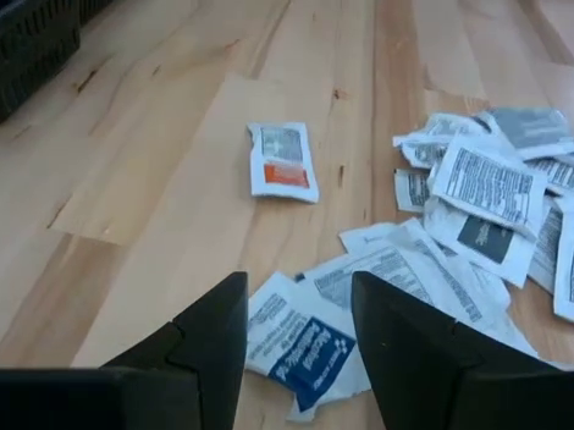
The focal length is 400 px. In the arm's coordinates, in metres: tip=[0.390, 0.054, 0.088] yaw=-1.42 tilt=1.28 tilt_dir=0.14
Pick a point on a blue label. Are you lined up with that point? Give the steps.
Blue label: pixel (303, 346)
Going straight down, the gripper lands at: (294, 366)
Offset right in the image ≈ 0.003 m
Offset up in the image ≈ 0.008 m
Image right, in the arm's axes = (cos(yaw), sin(yaw)) = (cos(-1.42), sin(-1.42)) = (0.150, -0.989)
Image up, in the arm's axes = (-sin(yaw), cos(yaw)) = (0.989, 0.150)
Move = offset right * image right + offset up * image up = 0.003 * (0.150, -0.989) + 0.008 * (0.989, 0.150) = (0.008, -0.002) m
Target = tip + move = (0.390, 0.054) + (0.008, -0.002) = (0.398, 0.052) m
Length of the move = sqrt(0.008^2 + (-0.002)^2) = 0.008 m
Lined up (within 0.02 m)? 0.008 < 0.02, so yes
